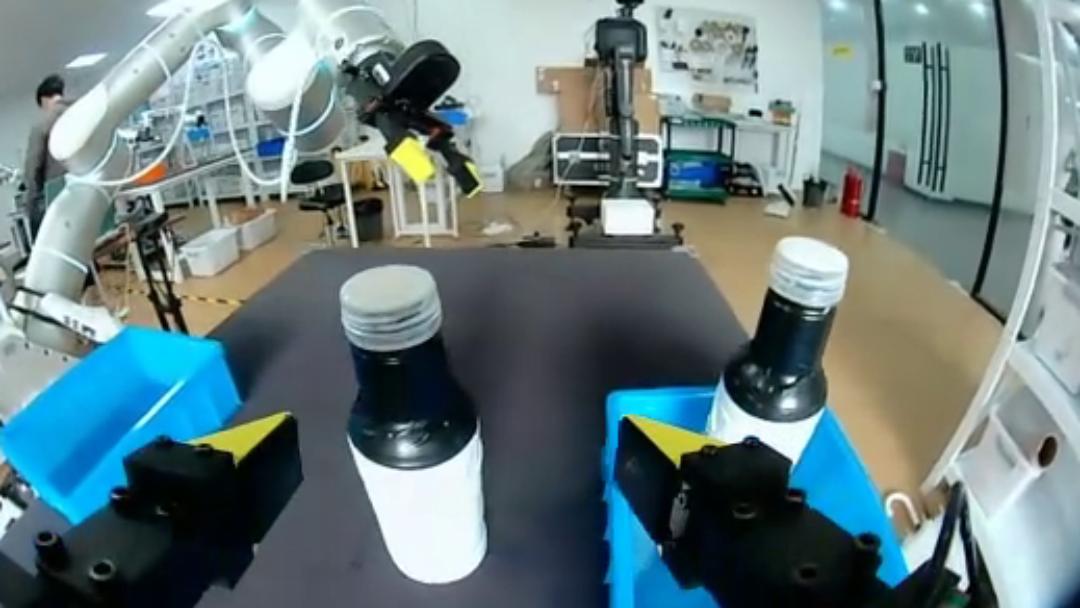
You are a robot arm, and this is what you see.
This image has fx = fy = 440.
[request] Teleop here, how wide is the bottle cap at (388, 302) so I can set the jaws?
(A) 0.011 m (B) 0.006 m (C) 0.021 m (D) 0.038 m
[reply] D
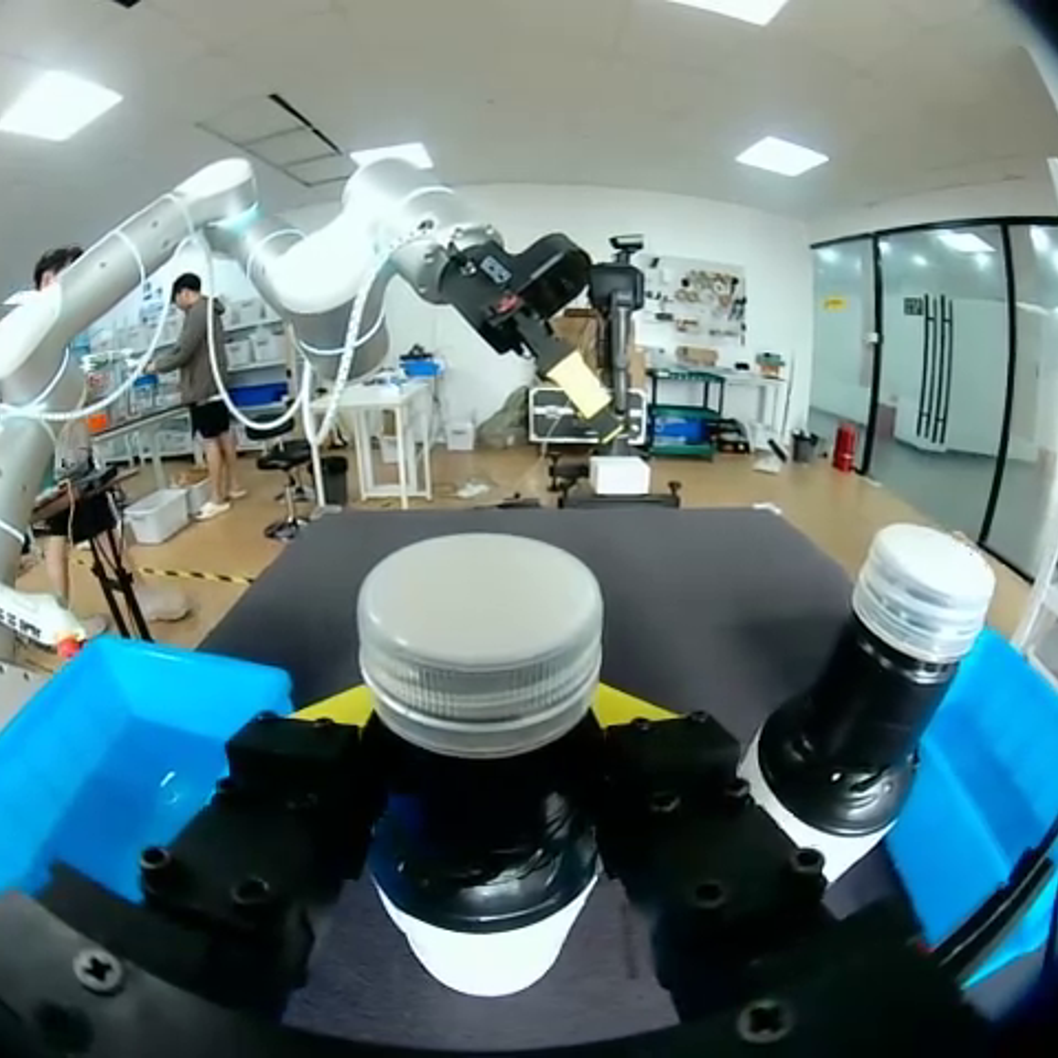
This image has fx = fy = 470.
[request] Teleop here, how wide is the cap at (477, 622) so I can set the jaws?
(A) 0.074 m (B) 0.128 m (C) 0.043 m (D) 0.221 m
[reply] C
